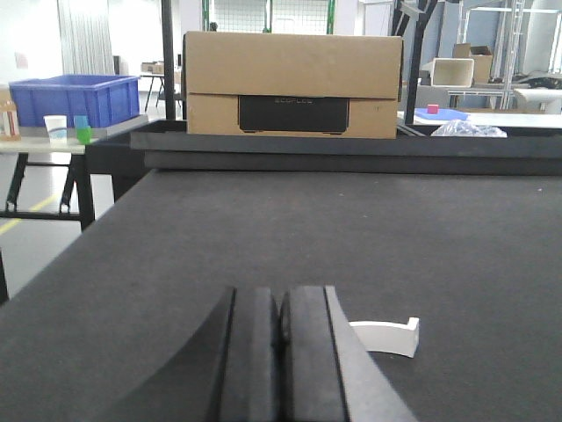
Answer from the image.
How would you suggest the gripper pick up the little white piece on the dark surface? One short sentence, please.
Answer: Line the jaws up on either side of it and close them gently.
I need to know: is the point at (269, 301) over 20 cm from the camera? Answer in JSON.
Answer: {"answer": false}
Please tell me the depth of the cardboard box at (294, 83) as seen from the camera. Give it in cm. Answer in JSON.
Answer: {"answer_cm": 93.2}
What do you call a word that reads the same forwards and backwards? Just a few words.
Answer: A palindrome
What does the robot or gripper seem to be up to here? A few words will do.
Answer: Approaching a small white object
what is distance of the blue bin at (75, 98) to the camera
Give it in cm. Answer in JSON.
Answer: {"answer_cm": 145.5}
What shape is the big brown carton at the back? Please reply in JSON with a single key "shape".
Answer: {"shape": "rectangular box"}
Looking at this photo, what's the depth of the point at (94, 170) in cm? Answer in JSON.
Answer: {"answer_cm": 131.3}
